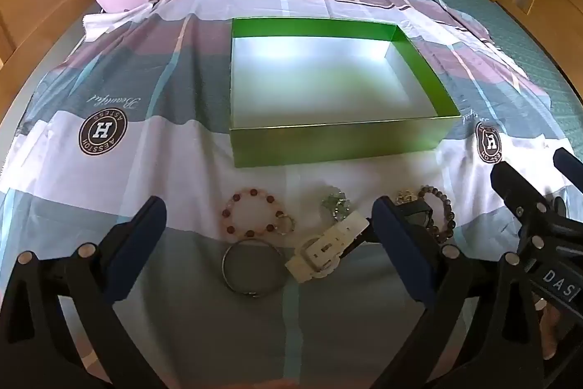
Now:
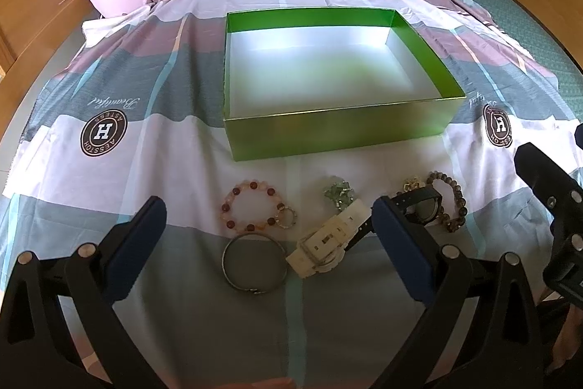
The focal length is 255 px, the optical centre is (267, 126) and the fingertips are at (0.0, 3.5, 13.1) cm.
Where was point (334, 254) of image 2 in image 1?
[331, 261]
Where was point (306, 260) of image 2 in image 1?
[305, 266]
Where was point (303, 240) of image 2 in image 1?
[303, 247]
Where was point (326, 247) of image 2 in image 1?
[325, 255]
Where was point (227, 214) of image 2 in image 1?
[228, 219]
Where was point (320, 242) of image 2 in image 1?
[319, 250]
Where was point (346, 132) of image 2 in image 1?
[345, 144]
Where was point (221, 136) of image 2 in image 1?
[223, 141]
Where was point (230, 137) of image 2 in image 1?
[233, 143]
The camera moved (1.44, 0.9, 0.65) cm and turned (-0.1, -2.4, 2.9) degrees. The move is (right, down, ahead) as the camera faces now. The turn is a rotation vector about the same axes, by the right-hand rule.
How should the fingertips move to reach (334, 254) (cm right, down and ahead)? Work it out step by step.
Same point in image 1: (331, 261)
Lens distortion: too large to triangulate
Depth ≈ 16.9 cm
Right of the camera ≈ 5.0 cm
Down from the camera ≈ 9.6 cm
From the fingertips = (right, down, depth) - fingertips = (5.0, 9.6, 16.9) - (0.0, 3.5, 13.1) = (5.0, 6.1, 3.8) cm
Would the fingertips close on that exact spot? no
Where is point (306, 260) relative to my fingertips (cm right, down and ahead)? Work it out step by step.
Same point in image 1: (305, 266)
Lens distortion: too large to triangulate
Depth ≈ 16.9 cm
Right of the camera ≈ 2.9 cm
Down from the camera ≈ 10.0 cm
From the fingertips = (right, down, depth) - fingertips = (2.9, 10.0, 16.9) - (0.0, 3.5, 13.1) = (2.9, 6.5, 3.8) cm
Would the fingertips close on that exact spot? no
